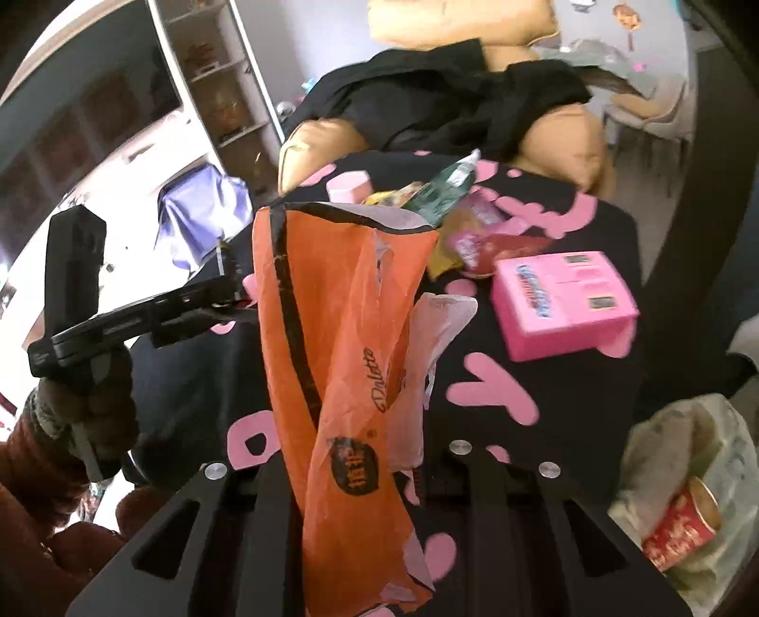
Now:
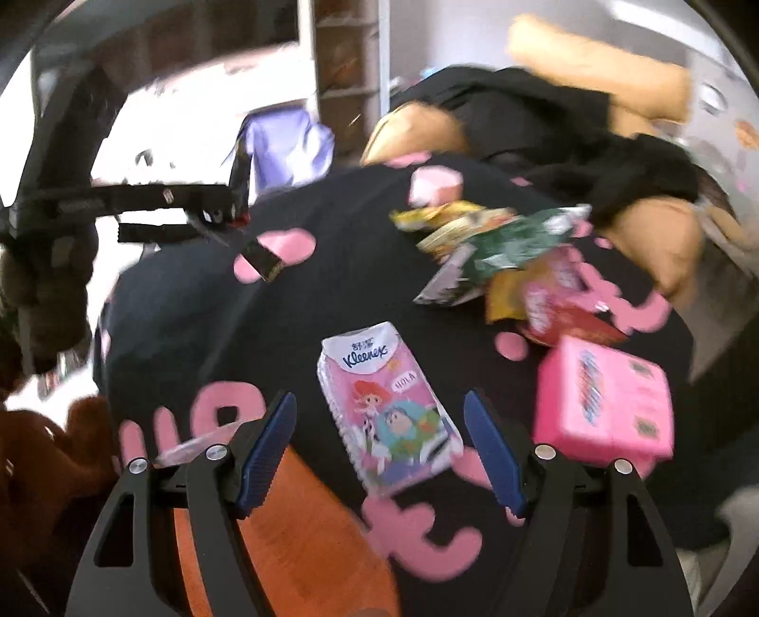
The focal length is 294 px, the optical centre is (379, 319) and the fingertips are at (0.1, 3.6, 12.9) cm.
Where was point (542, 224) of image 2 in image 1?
[447, 181]
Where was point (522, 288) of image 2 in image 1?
[451, 240]
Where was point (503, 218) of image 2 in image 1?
[412, 191]
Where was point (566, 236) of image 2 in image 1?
[469, 183]
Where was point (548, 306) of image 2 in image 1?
[476, 245]
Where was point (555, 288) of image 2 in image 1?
[480, 229]
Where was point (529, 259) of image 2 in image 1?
[442, 215]
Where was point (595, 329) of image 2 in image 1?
[522, 245]
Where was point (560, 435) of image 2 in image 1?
[526, 339]
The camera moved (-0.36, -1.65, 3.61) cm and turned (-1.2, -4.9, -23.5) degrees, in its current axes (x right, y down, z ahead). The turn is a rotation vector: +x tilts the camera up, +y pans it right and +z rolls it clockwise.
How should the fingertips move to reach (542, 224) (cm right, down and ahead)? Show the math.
Match in image 1: (447, 181)
Lens distortion: too large to triangulate
Estimated depth ≈ 21.0 cm
Right of the camera ≈ 13.7 cm
Down from the camera ≈ -8.0 cm
From the fingertips = (right, down, depth) − fingertips = (13.7, -8.0, 21.0) − (0.1, 3.6, 12.9) = (13.6, -11.6, 8.1) cm
Between the fingers? no
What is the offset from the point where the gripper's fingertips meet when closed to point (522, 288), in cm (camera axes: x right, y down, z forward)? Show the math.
Match in image 1: (451, 240)
Lens distortion: too large to triangulate
Estimated depth ≈ 21.8 cm
Right of the camera ≈ 11.6 cm
Down from the camera ≈ -2.5 cm
From the fingertips = (right, down, depth) − fingertips = (11.6, -2.5, 21.8) − (0.1, 3.6, 12.9) = (11.5, -6.1, 8.9) cm
Between the fingers? no
